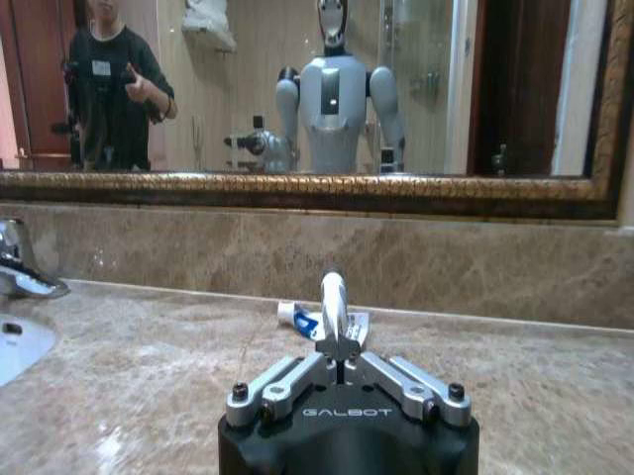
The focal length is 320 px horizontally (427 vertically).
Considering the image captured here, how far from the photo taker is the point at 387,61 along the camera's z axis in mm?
2481

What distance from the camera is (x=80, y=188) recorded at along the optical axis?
575mm

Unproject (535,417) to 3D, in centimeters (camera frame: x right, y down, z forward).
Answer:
(21.8, 13.0, 32.2)

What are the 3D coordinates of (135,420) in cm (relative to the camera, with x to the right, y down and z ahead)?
(-17.5, 12.5, 30.4)

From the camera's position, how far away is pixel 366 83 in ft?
3.89

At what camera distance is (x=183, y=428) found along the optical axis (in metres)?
0.29

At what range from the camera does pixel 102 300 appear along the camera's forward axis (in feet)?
1.77

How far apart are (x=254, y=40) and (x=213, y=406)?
9.879 ft

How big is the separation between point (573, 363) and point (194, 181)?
1.876 feet

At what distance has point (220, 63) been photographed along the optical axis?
2861 millimetres

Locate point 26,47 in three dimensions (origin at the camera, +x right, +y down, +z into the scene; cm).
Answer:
(-188.6, -95.0, 206.6)

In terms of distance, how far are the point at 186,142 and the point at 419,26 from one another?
1894 millimetres

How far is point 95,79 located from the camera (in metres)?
1.39

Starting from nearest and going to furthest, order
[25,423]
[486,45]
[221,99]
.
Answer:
1. [25,423]
2. [486,45]
3. [221,99]

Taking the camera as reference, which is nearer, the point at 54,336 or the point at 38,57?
the point at 54,336

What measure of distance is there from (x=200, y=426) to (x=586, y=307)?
1.687ft

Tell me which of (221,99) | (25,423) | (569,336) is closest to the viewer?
(25,423)

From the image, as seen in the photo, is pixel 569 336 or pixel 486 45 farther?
pixel 486 45

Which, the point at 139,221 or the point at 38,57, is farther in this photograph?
the point at 38,57

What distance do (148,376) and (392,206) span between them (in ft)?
1.19

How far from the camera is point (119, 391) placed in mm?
340

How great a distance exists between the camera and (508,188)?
1.479 ft

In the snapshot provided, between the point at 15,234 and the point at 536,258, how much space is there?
83.1 centimetres
